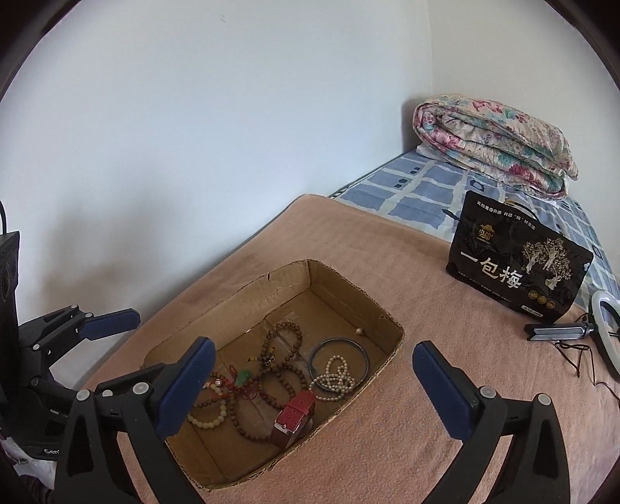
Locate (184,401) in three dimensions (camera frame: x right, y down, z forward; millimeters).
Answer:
(-50, 52, 73)

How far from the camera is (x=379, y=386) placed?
0.24 m

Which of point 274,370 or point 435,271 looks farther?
point 435,271

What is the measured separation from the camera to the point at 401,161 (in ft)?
2.65

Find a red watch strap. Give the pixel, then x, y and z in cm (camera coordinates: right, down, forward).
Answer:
(297,413), at (-1.3, 12.4, 17.8)

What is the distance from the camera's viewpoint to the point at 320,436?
0.21 meters

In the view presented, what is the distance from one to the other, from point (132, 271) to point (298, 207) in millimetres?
358

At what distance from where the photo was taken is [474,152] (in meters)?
0.68

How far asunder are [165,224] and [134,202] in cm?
6.7

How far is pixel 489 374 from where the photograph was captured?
0.729 feet

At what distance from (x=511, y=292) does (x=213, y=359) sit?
392 millimetres

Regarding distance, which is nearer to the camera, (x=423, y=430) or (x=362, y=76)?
(x=423, y=430)

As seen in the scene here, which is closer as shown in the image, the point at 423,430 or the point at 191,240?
the point at 423,430

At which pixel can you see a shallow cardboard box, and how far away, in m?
[271,279], 0.302 m

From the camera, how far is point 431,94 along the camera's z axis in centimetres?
94.4

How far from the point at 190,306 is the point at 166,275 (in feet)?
0.24

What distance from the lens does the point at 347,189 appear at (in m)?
0.63

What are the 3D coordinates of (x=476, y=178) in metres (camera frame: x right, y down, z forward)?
(0.617, -0.337, 0.688)

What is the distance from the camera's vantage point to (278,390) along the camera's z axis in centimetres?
24.3
